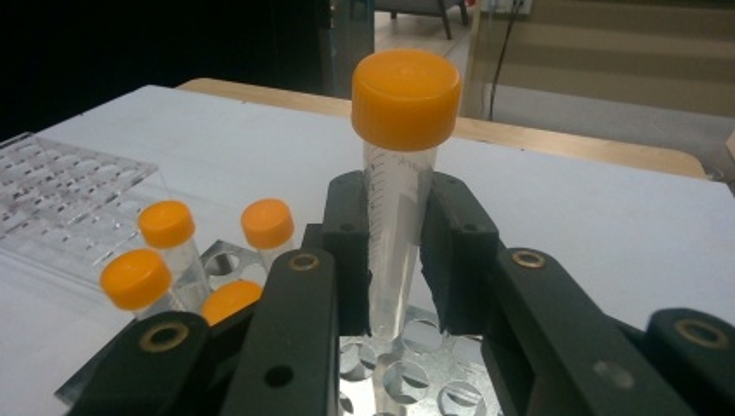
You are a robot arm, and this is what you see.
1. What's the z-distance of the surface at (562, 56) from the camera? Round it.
136 centimetres
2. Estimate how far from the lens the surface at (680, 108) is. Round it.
128 centimetres
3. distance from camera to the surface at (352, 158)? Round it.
44 centimetres
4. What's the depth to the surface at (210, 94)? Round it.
65 centimetres
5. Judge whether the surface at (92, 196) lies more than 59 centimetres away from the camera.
no
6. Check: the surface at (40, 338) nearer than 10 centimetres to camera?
no
